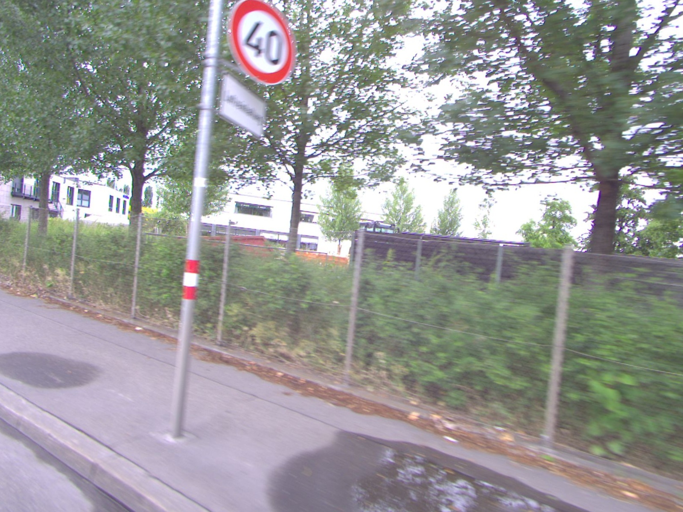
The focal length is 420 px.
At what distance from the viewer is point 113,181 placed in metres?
9.42

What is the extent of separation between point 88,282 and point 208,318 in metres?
3.08

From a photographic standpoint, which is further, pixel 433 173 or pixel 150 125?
pixel 150 125

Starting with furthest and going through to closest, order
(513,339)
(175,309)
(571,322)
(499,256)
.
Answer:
(499,256) > (175,309) > (513,339) > (571,322)

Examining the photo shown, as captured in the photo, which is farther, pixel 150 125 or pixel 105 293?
pixel 150 125

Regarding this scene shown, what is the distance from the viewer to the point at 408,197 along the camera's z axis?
42563 millimetres

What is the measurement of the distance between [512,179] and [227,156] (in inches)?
156

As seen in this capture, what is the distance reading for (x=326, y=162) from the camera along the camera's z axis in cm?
983

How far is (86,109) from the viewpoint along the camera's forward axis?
778 cm

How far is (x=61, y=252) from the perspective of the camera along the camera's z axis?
8236 mm

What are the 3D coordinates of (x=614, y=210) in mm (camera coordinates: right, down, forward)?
(3293, -525, 4889)

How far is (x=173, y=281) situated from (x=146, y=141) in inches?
225

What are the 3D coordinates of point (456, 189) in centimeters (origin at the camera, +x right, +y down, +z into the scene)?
(159, -88, 577)

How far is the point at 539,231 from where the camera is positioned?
55.5 metres

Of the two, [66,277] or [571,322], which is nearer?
[571,322]

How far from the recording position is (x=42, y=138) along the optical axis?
334 inches

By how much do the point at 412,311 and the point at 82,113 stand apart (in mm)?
7861

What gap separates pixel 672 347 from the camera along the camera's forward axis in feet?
9.42

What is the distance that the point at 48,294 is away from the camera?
26.8ft

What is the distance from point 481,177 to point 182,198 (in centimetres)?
3280

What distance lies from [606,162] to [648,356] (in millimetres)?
1401

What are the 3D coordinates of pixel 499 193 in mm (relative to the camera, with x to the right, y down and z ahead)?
(2082, -796, 5430)

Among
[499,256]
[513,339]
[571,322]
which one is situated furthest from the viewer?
[499,256]
